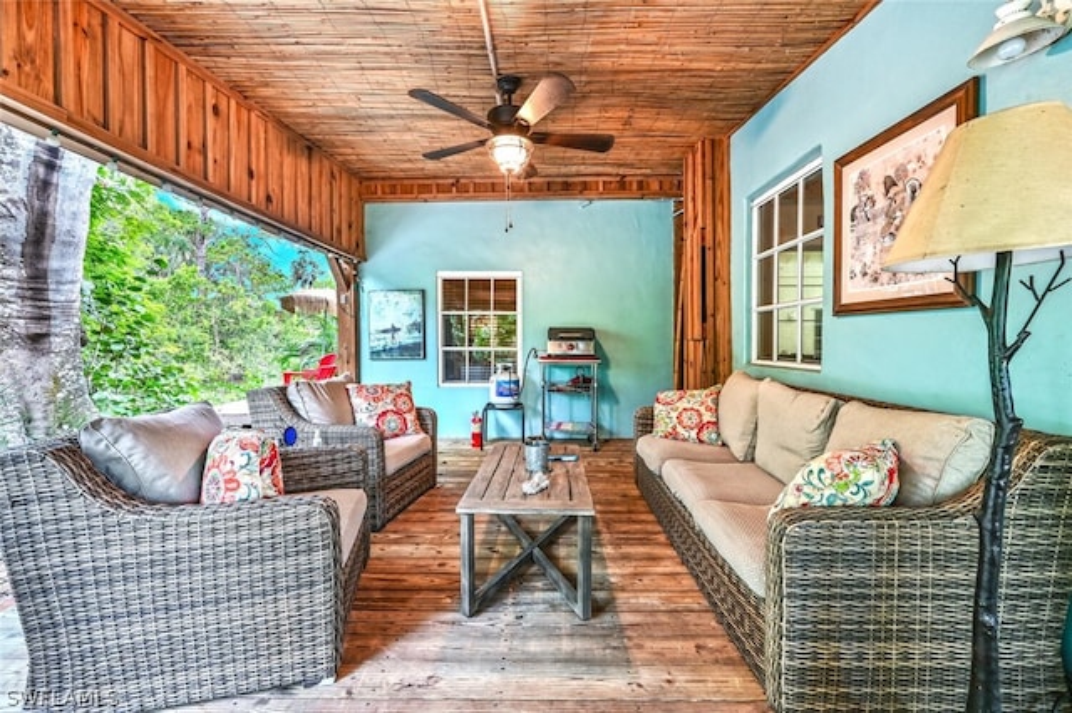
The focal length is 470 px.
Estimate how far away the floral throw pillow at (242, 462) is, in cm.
176.1
